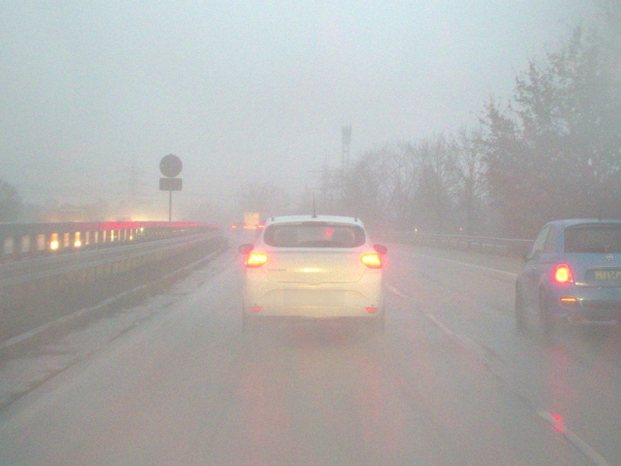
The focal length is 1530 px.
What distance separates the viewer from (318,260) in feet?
56.1

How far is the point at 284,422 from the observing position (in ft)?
55.4

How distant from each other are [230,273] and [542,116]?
4120 millimetres

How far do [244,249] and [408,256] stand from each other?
6.06ft

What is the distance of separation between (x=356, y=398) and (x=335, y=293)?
1.19 m

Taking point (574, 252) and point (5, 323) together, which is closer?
point (574, 252)

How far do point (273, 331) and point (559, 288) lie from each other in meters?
3.52

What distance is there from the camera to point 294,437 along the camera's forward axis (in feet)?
56.0

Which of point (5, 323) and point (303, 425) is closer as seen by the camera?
point (303, 425)

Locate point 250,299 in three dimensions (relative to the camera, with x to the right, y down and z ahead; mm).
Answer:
(-666, 736, 17013)

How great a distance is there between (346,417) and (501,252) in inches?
110

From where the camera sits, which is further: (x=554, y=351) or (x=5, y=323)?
(x=5, y=323)

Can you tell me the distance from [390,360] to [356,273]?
104 cm

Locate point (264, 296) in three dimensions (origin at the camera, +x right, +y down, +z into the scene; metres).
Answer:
(-0.51, 0.70, 17.09)

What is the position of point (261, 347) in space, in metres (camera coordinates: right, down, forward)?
(-0.54, 1.26, 17.00)

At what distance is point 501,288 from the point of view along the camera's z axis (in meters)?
18.0

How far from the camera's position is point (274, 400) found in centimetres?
1706

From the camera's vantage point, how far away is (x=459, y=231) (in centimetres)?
1814

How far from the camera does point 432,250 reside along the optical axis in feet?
56.2

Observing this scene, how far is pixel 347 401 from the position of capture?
1704 cm

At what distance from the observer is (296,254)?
17163 mm
